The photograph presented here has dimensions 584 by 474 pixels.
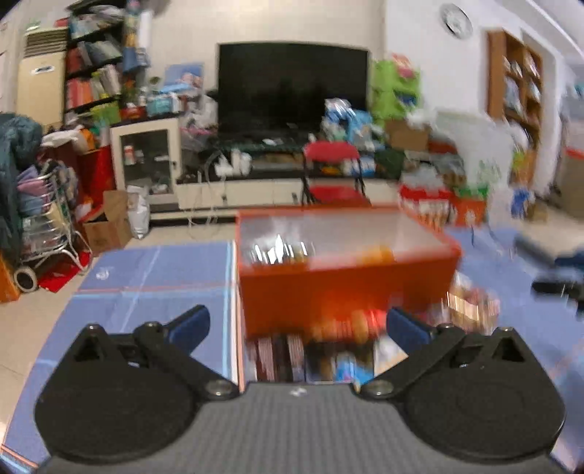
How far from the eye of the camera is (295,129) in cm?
171.3

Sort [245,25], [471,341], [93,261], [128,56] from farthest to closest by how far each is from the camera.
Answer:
[245,25]
[128,56]
[93,261]
[471,341]

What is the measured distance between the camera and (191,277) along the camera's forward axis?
0.424m

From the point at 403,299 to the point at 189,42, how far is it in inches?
89.38

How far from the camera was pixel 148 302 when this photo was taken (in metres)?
0.355

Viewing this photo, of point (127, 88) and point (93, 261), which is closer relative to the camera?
point (93, 261)

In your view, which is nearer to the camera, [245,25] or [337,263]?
[337,263]

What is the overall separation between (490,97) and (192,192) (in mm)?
2814

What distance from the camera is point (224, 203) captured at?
152.3 centimetres

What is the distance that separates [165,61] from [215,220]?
139.3cm

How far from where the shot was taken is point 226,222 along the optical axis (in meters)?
1.604

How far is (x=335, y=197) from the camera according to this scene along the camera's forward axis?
1.296 metres

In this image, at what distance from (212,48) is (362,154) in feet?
4.651

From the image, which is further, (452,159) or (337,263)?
(452,159)

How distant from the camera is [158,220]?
1539 millimetres

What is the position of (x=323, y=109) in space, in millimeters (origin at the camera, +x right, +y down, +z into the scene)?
(148, -884, 1667)

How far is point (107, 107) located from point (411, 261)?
2094 millimetres

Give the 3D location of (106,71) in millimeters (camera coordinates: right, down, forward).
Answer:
(-1382, -1209, 1260)

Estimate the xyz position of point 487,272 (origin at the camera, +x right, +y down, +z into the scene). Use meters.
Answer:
(0.379, 0.061, 0.459)

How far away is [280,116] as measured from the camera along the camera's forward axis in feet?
5.450

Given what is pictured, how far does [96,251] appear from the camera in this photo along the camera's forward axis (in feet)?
3.835

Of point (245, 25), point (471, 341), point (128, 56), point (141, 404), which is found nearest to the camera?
point (141, 404)

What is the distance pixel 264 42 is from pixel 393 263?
1.752m
